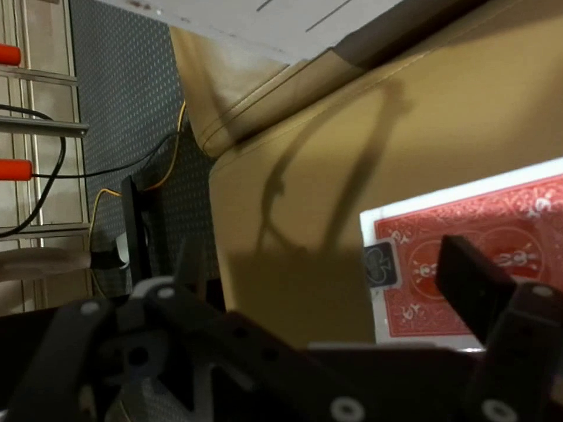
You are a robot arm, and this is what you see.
Question: If this photo were rotated 90 degrees counterclockwise, would the dark seal end up nearer the top or bottom?
Answer: Top.

Question: From the viewpoint of someone looking back toward the camera, is the dark seal on their right or left?
Answer: Left.

